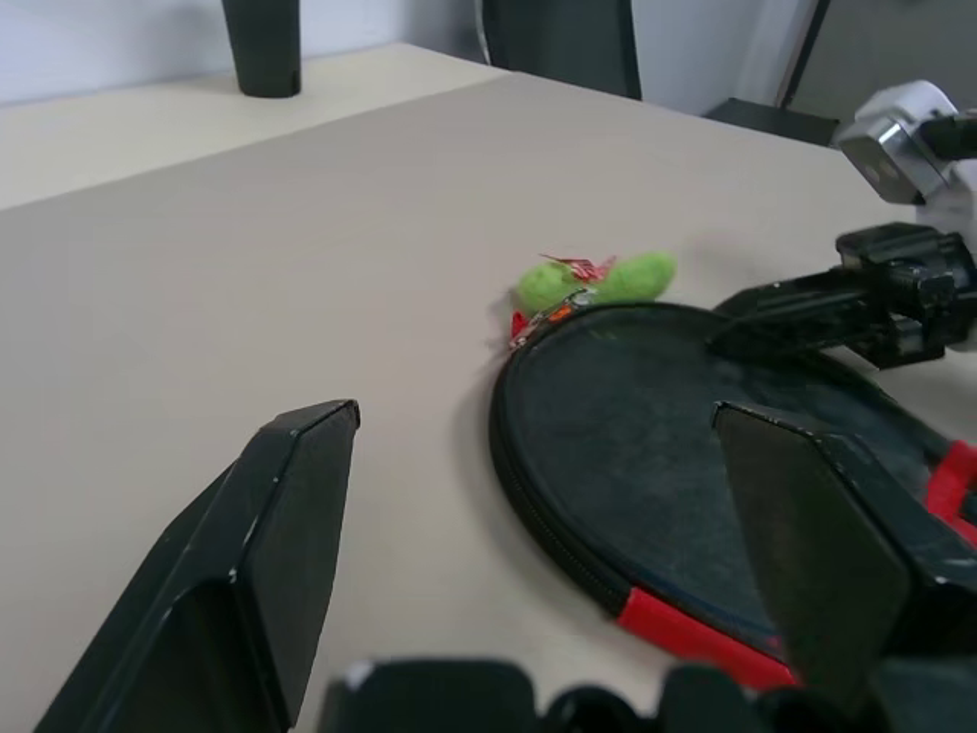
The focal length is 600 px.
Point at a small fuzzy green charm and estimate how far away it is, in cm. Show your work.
Location: (638, 278)
Edge pixels: (517, 290), (674, 270)
Size in pixels = sqrt((674 - 517)^2 + (290 - 270)^2) = 158 px
Real size ≈ 8.6 cm
Depth = focal length * real size / size in pixels = 600 * 8.6 / 158 = 32.7 cm
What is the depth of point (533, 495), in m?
0.204
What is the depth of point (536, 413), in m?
0.237
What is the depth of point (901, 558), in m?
0.061
